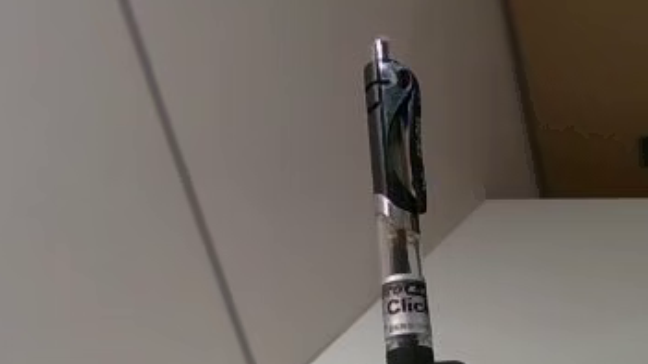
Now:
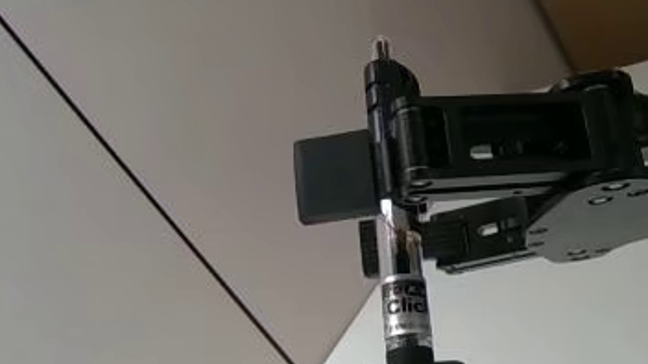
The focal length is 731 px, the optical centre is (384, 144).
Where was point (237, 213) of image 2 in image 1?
[251, 222]
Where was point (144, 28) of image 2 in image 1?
[227, 31]
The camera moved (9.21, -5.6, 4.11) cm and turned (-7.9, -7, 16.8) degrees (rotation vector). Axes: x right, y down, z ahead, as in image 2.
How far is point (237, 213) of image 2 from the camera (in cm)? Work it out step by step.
Match in image 1: (251, 222)
Lens distortion: small
Without the rotation = (251, 222) rotated by (7.9, 7, -16.8) degrees = (354, 143)
Shift in x = 354 - 237 = 117 px
Pixels from centre = 354 - 384 = -30 px
Depth = (focal length * move right - pixels from centre * move ahead) / shift = (731 * 9.21 - (-30) * 4.11) / 117 = (6732.51 - (-123.3)) / 117 = 6855.81 / 117 = 58.6 cm
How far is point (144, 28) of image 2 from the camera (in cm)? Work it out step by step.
Match in image 1: (227, 31)
Lens distortion: small
Without the rotation = (227, 31) rotated by (7.9, 7, -16.8) degrees = (274, -32)
Shift in x = 274 - 144 = 130 px
Pixels from centre = 274 - 384 = -110 px
Depth = (focal length * move right - pixels from centre * move ahead) / shift = (731 * 9.21 - (-110) * 4.11) / 130 = (6732.51 - (-452.1)) / 130 = 7184.61 / 130 = 55.3 cm
